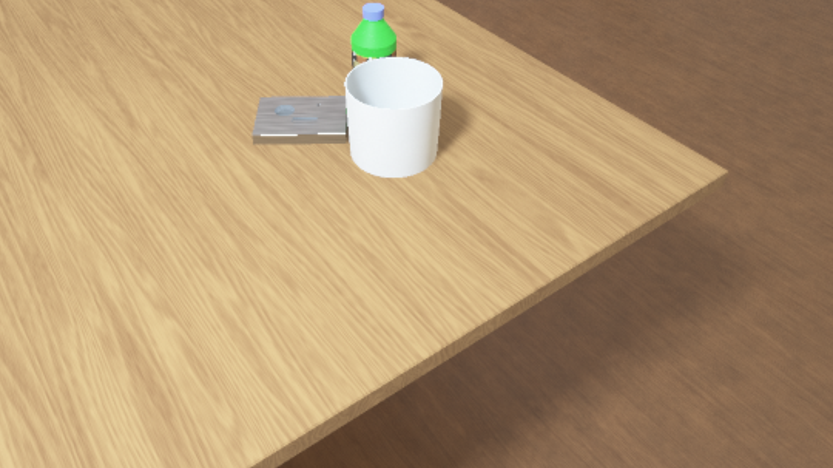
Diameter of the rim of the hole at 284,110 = 1 inch
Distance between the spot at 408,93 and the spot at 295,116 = 7 inches
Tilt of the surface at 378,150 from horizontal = 88°
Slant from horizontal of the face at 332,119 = 0°
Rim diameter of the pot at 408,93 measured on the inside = 5 inches
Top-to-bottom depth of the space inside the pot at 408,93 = 4 inches
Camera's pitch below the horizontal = 44°
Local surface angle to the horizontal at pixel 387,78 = 89°
